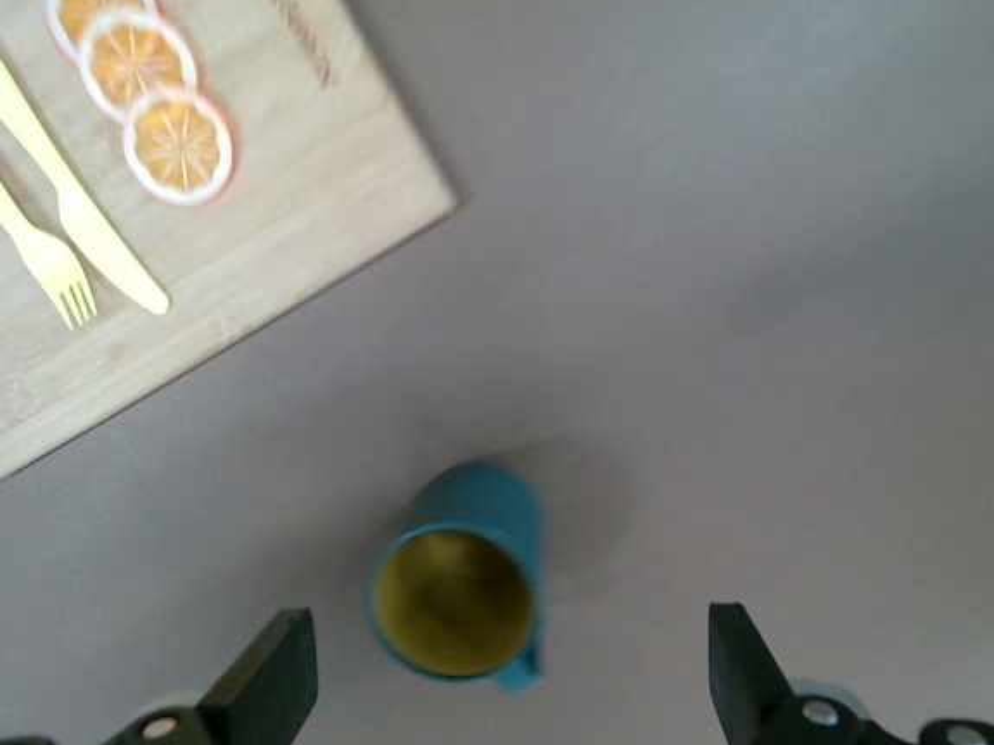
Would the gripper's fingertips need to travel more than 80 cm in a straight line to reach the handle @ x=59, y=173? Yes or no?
No
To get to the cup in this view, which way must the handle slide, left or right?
right
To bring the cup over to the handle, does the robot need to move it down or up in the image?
up
